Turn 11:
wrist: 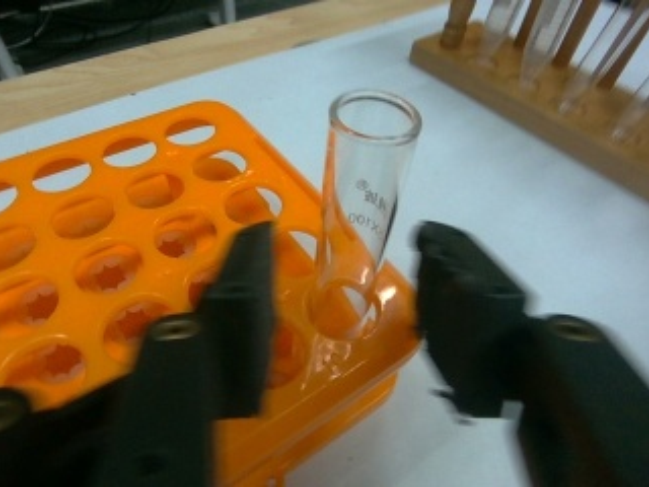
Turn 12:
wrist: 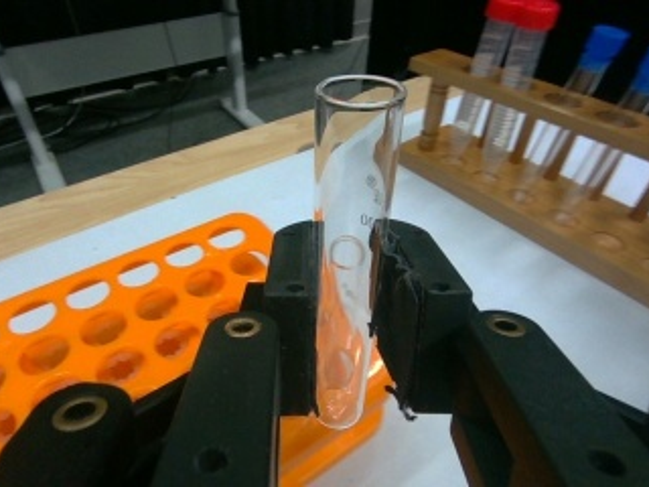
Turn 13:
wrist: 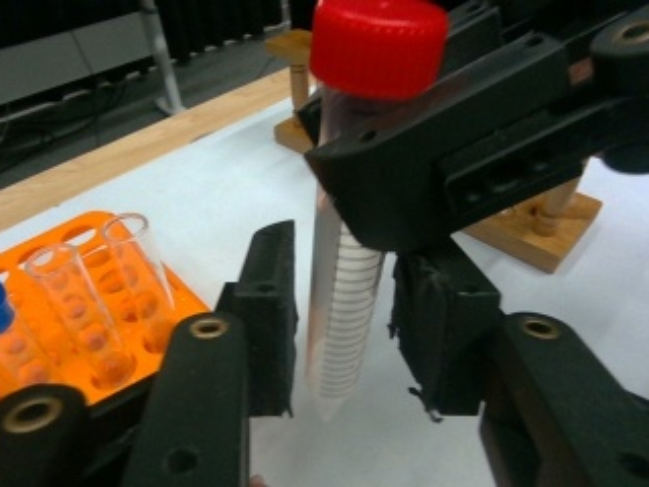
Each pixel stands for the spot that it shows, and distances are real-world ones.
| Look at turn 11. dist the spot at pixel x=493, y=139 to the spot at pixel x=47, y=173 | 8.6 in |
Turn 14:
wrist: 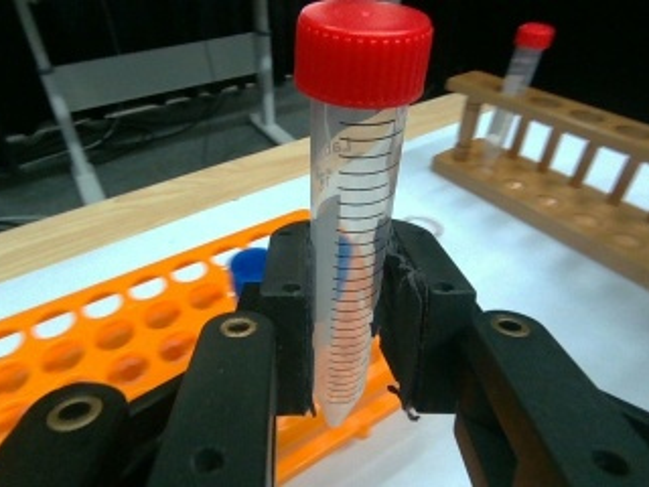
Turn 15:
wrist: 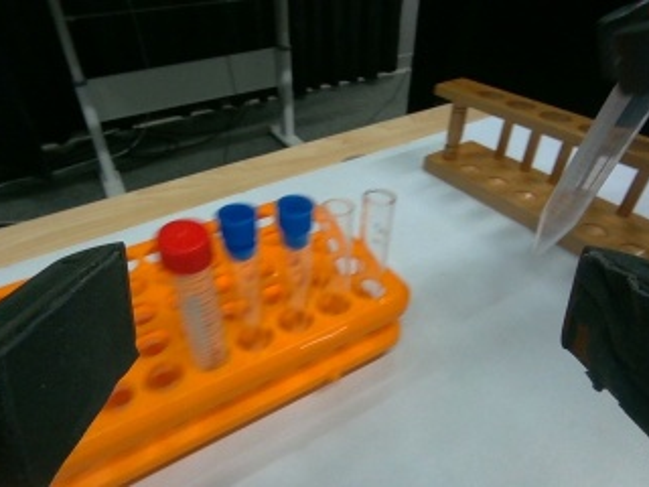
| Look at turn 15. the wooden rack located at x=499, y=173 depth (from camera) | 16.2 in |
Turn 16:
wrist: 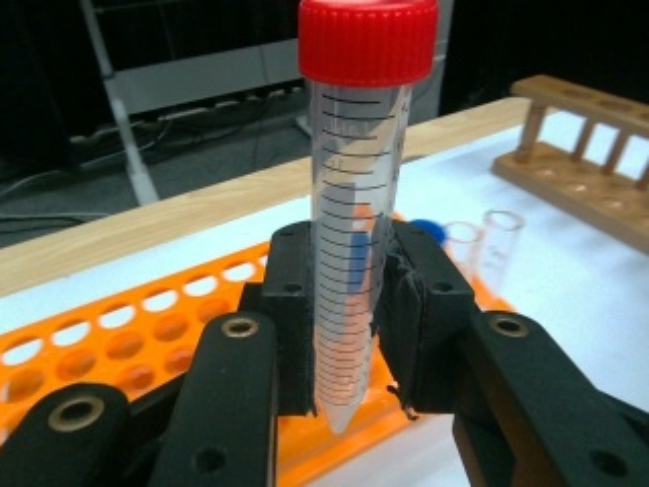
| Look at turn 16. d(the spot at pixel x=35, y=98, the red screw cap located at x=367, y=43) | 63.1 in |
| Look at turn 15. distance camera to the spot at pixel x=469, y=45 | 49.5 in |
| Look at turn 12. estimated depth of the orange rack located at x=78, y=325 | 6.8 in |
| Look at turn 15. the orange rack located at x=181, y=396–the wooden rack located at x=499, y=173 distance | 13.4 in |
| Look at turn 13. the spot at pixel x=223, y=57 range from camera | 87.4 in |
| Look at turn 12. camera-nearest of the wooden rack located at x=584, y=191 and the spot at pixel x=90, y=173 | the wooden rack located at x=584, y=191 |
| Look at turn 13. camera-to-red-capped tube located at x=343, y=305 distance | 4.3 in |
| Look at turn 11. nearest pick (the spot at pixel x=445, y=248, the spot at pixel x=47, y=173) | the spot at pixel x=445, y=248 |
